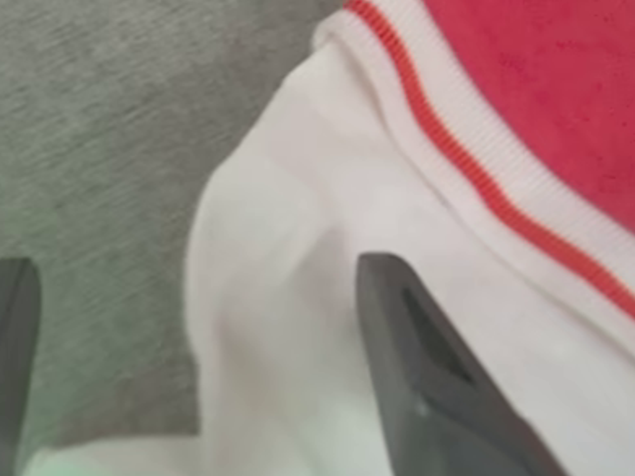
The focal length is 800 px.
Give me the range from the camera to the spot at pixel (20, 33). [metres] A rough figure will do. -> 0.16 metres
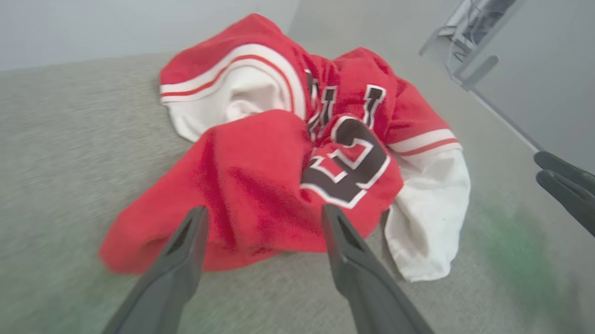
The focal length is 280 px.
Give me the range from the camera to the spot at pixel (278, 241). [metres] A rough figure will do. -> 0.15 metres
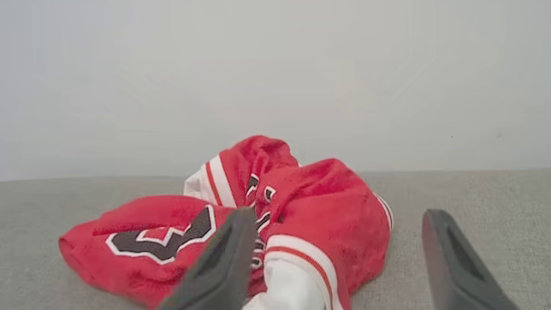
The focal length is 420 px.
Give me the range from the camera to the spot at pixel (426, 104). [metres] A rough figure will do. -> 0.56 metres
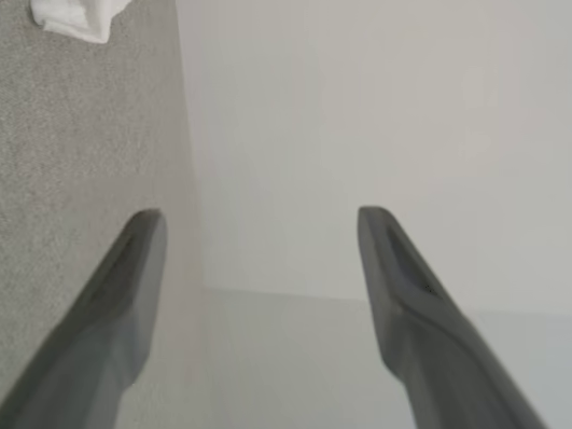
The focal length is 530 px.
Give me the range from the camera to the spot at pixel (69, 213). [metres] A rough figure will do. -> 0.21 metres
